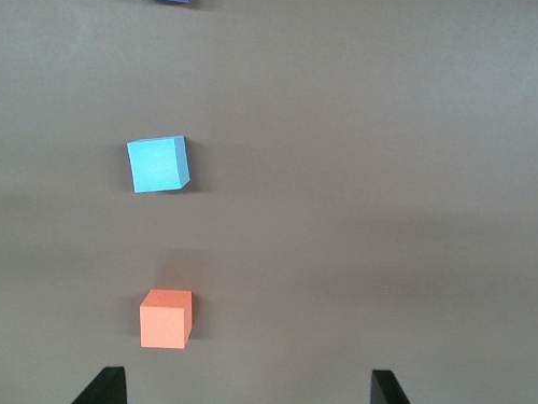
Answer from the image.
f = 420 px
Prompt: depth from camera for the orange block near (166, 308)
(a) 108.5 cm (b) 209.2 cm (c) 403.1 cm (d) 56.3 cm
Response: d

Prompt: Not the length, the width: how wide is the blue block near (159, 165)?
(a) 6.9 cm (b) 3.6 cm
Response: a

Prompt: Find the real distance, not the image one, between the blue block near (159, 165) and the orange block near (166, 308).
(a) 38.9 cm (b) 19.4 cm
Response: b

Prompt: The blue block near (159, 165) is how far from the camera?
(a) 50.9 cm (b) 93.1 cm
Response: a

